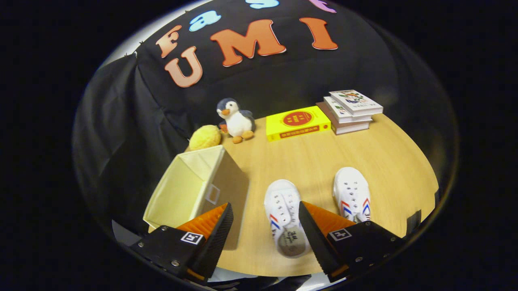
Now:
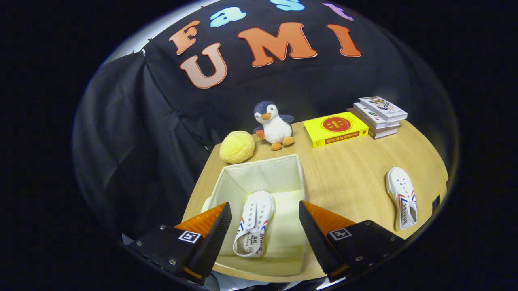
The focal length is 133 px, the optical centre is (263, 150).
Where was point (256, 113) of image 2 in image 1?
[218, 109]
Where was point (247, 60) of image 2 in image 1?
[219, 60]
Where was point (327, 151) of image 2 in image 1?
[280, 146]
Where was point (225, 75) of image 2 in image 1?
[201, 75]
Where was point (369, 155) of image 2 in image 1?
[325, 151]
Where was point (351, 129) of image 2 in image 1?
[310, 124]
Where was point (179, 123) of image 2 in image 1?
[164, 118]
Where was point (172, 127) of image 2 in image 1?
[158, 122]
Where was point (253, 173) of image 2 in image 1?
[198, 160]
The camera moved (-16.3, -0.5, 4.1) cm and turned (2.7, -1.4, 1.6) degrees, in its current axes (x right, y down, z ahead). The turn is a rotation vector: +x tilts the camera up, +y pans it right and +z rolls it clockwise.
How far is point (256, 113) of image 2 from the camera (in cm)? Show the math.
Match in image 1: (218, 109)
Lens distortion: too large to triangulate
Estimated depth ≈ 50.4 cm
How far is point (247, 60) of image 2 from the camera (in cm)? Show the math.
Match in image 1: (219, 60)
Lens distortion: too large to triangulate
Estimated depth ≈ 54.7 cm
